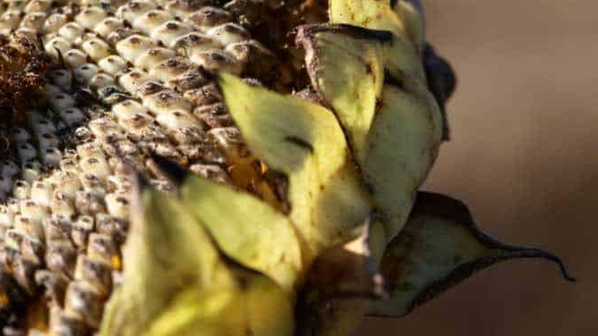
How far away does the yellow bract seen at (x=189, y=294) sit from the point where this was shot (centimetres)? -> 29 centimeters
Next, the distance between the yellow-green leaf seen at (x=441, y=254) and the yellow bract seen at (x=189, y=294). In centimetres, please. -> 6 centimeters
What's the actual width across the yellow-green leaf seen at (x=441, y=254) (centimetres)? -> 2 centimeters
